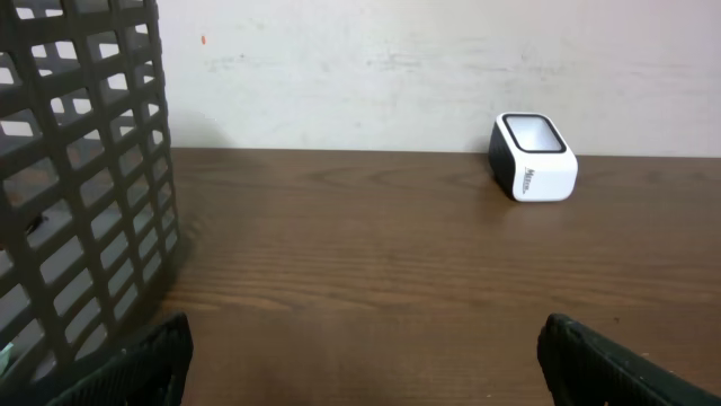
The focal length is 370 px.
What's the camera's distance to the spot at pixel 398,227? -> 43.6 centimetres
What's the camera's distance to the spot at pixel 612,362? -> 6.8 centimetres
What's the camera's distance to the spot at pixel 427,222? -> 44.5 centimetres
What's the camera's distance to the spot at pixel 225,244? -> 39.8 centimetres
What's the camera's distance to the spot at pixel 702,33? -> 54.7 centimetres
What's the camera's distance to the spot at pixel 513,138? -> 49.6 centimetres
